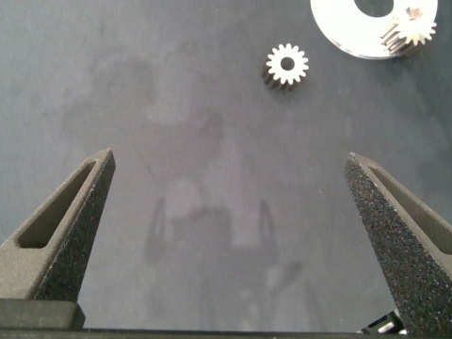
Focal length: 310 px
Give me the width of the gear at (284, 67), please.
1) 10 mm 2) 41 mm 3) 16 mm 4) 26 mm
2) 41 mm
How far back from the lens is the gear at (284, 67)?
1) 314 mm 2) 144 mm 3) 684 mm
1) 314 mm
